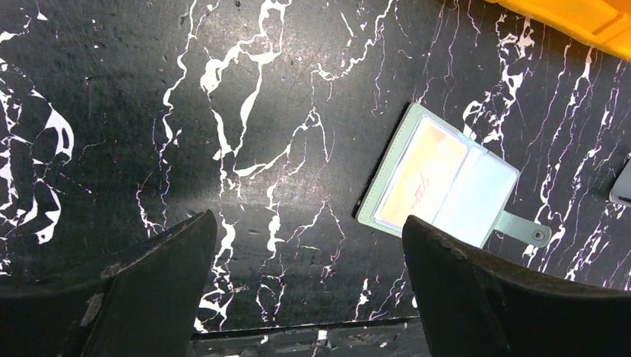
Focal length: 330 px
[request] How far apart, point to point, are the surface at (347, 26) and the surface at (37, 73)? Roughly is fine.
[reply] Around 18 centimeters, point to point.
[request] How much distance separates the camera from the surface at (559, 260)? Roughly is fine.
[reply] 41 centimeters.
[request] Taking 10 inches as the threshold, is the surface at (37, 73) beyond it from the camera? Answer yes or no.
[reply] No.
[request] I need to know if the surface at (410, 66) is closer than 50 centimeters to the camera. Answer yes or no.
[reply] Yes.
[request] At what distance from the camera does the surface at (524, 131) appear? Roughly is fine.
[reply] The depth is 32 centimeters.
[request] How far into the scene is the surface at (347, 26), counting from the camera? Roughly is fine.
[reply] Approximately 22 centimeters.
